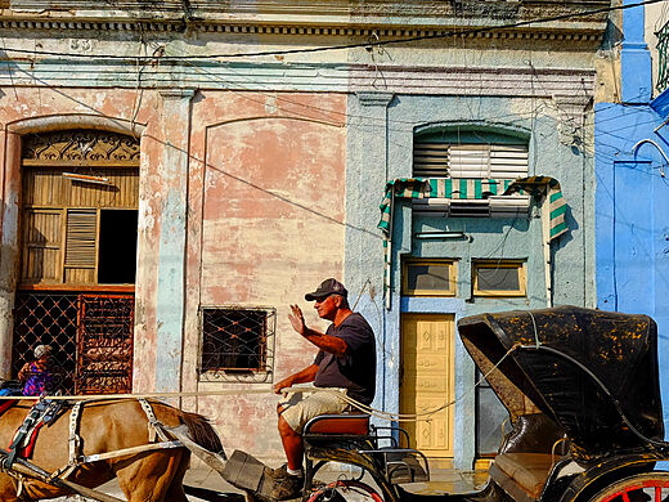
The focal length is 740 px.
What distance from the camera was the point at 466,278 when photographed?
10827 mm

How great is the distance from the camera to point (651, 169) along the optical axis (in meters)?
10.7

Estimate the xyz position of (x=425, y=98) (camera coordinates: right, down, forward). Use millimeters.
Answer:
(1359, -2247, 11167)

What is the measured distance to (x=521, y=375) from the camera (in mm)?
4842

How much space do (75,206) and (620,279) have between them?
8.12 metres

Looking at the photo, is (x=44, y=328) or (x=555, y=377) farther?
(x=44, y=328)

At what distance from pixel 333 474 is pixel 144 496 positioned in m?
4.82

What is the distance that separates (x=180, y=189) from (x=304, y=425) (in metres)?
7.04

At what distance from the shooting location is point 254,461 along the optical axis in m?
4.79

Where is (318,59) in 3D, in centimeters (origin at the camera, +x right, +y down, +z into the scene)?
(-22, -281, 1124)

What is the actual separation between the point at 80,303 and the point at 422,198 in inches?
207

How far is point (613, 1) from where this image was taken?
11290 millimetres

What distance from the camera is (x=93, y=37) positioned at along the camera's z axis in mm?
11285

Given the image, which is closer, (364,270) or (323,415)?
(323,415)

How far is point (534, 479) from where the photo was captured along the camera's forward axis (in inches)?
171

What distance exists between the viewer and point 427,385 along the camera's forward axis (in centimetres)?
1073

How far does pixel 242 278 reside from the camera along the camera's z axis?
35.4 feet

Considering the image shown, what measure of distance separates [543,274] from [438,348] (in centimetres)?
189

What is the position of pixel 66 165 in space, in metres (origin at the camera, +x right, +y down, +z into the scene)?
(-4.02, -1.26, 11.45)

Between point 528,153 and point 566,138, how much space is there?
1.94 feet
